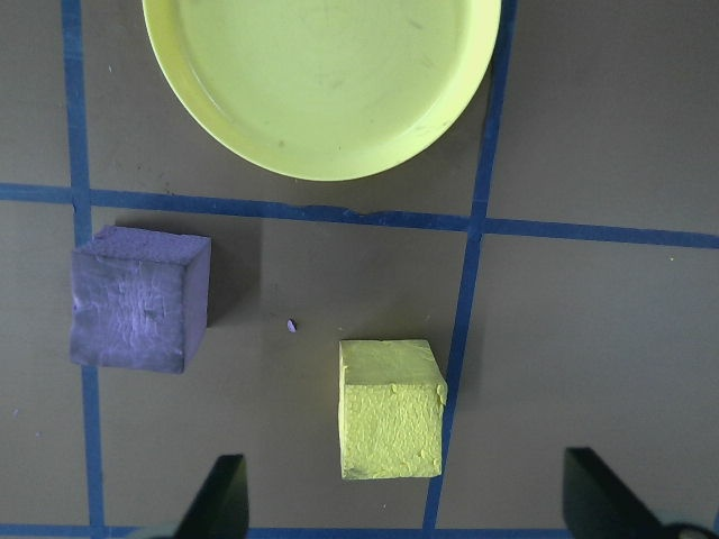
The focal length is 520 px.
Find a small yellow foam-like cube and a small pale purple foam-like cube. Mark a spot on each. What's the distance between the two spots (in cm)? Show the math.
Small yellow foam-like cube: at (391, 410), depth ≈ 29.1 cm
Small pale purple foam-like cube: at (137, 298), depth ≈ 26.3 cm
Offset across the image ≈ 14.5 cm
Depth offset = 29.1 − 26.3 = 2.8 cm
Total distance = √(offset across the image² + depth offset²) = √(14.5² + 2.8²) = 14.8 cm
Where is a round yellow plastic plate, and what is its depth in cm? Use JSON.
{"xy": [322, 79], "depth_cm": 29.4}
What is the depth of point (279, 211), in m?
0.316
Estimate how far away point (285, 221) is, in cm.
31.8
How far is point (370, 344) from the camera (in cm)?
33.9
